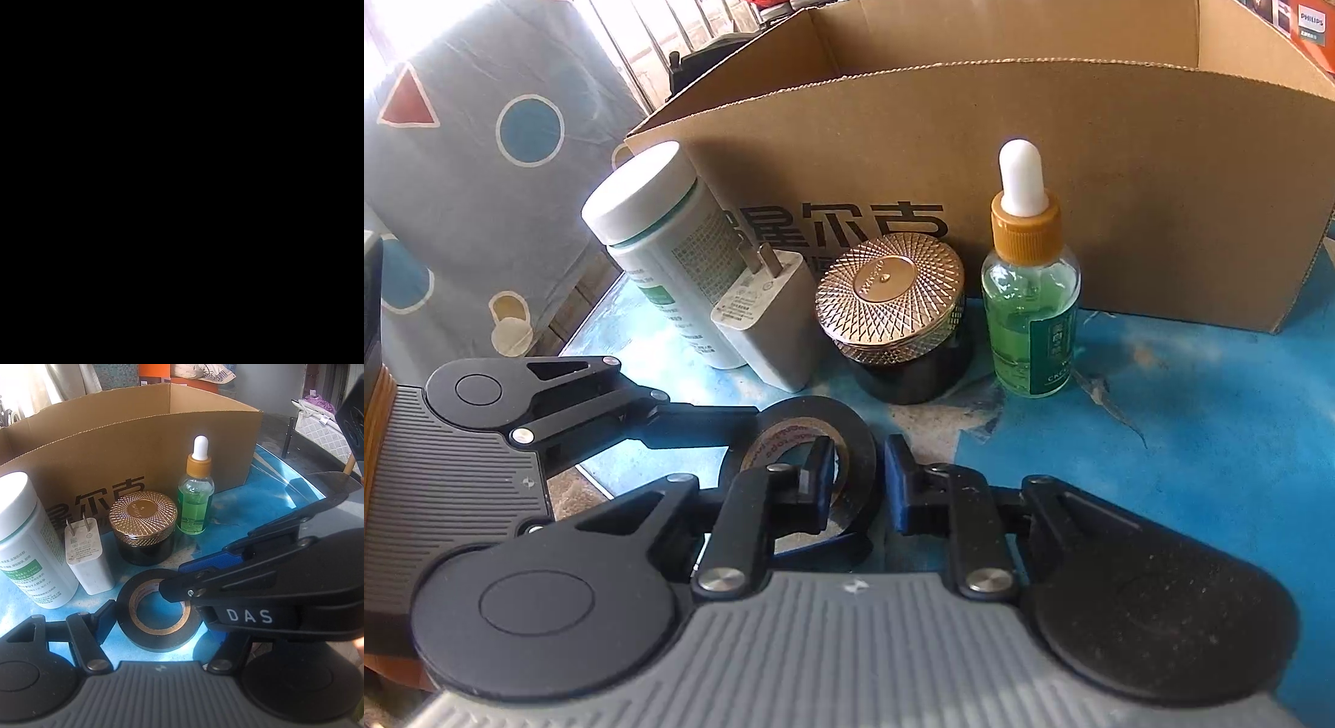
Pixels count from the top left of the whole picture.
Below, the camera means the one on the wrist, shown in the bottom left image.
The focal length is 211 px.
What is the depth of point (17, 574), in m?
0.12
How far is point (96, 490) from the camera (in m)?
0.18
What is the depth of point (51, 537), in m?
0.14
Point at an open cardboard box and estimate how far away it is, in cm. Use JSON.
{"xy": [113, 456], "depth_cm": 16.0}
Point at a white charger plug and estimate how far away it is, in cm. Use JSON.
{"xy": [88, 554], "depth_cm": 14.7}
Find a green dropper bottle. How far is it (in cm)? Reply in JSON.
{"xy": [196, 496], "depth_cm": 18.1}
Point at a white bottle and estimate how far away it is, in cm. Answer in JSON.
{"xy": [18, 543], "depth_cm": 10.7}
